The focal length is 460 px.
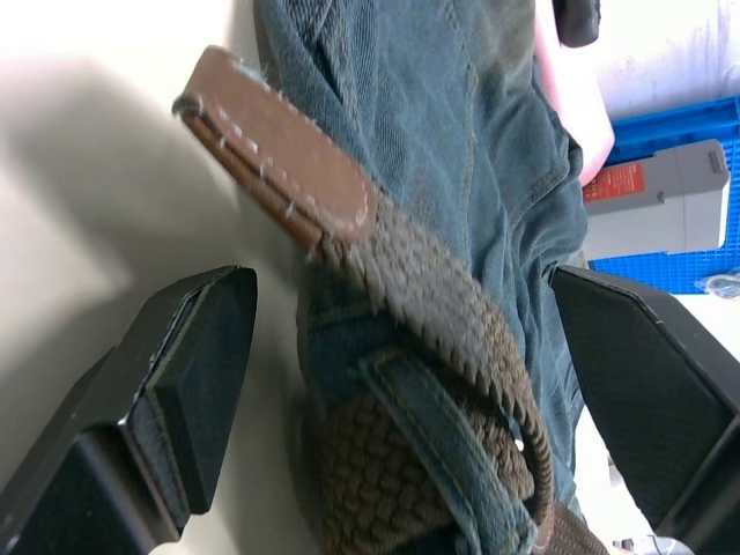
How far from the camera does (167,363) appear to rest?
0.201 ft

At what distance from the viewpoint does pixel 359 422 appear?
89mm

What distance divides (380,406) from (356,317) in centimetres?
1.7

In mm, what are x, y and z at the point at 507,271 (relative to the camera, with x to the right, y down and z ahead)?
(79, -2, 261)

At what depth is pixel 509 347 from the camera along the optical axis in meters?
0.085

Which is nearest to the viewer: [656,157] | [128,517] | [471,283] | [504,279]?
[128,517]

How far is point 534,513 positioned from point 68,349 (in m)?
0.088

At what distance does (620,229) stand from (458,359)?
61.4 cm

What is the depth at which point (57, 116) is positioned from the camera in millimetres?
77

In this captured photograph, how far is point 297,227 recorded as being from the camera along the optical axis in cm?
6.7

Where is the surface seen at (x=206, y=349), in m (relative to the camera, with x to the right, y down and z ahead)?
(-0.024, 0.011, 0.068)

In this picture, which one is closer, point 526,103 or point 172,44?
point 172,44

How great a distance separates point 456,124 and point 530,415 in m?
0.173

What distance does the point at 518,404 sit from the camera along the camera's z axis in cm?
7.9

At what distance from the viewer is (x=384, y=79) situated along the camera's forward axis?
157 millimetres

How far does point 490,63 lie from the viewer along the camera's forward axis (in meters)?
0.269

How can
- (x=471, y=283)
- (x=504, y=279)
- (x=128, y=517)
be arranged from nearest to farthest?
1. (x=128, y=517)
2. (x=471, y=283)
3. (x=504, y=279)

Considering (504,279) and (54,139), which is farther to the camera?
(504,279)

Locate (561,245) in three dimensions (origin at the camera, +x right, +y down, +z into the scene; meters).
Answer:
(0.147, -0.022, 0.345)

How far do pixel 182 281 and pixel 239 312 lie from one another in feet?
0.039

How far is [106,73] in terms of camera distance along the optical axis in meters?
0.085

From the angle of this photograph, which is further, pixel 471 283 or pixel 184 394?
pixel 471 283

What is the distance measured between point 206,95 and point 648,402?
8.1cm
